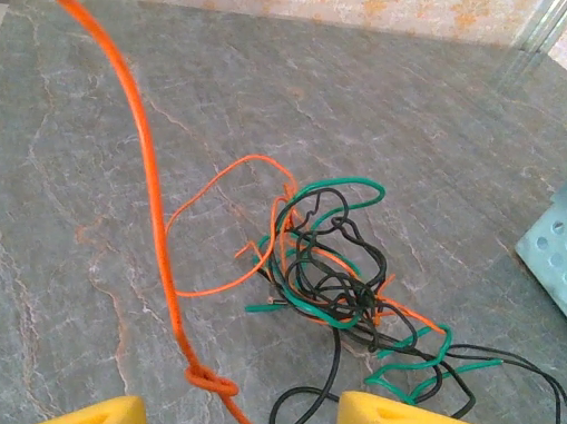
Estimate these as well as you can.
To line the gripper up with the pale blue perforated plastic basket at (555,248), it needs to move 20.7 cm right.
The distance from the camera to the pale blue perforated plastic basket comes out to 28.4 cm.
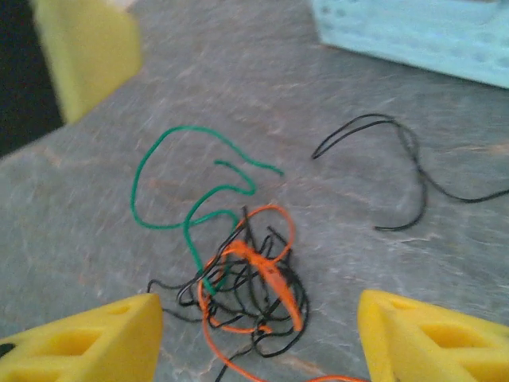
To line the gripper up with the pale blue perforated plastic basket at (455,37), it needs to move 12.6 cm right.
The distance from the camera to the pale blue perforated plastic basket comes out to 19.7 cm.
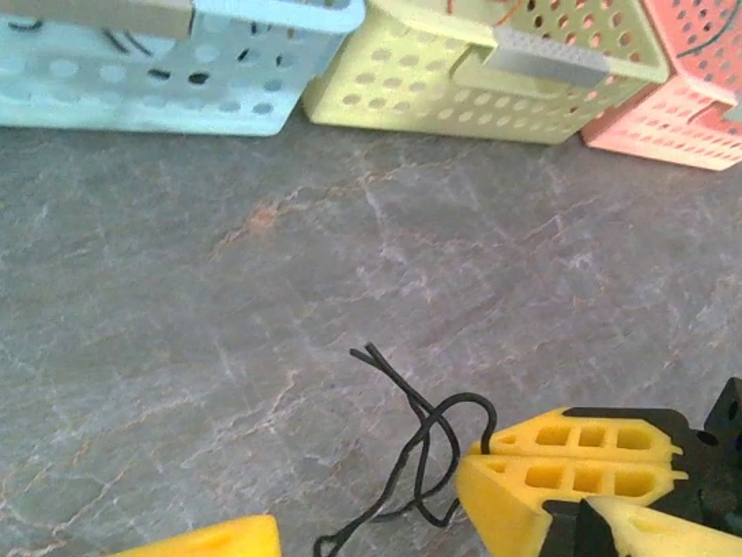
To line the gripper up with the pale blue perforated plastic basket at (237,78), it needs to move 7.5 cm left.
The distance from the camera to the pale blue perforated plastic basket at (237,78) comes out to 20.8 cm.
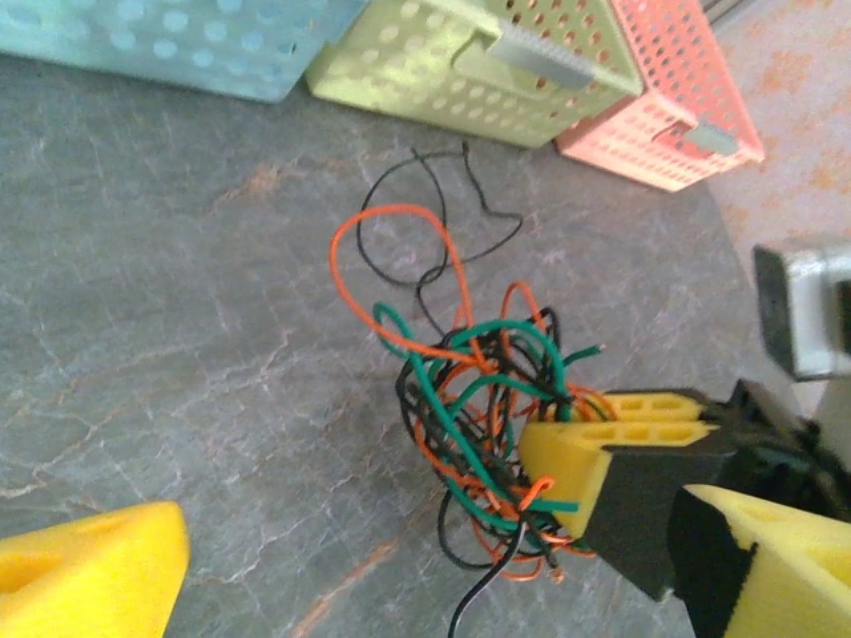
To line the gripper up with the blue basket at (249,49), it needs to move 7.3 cm left.
The distance from the camera to the green basket at (512,72) comes out to 27.7 cm.
